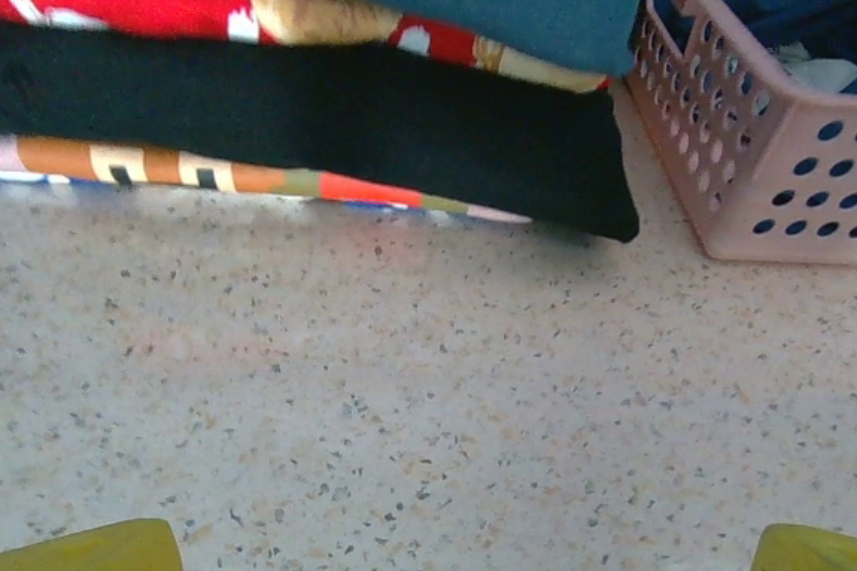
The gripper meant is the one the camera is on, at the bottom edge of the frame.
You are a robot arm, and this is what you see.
The remaining forward travel before the fingers are even with the navy cloth seen at x=567, y=24 is six inches.
To aim the arm at the navy cloth seen at x=567, y=24, jog it one inch right and three inches up.
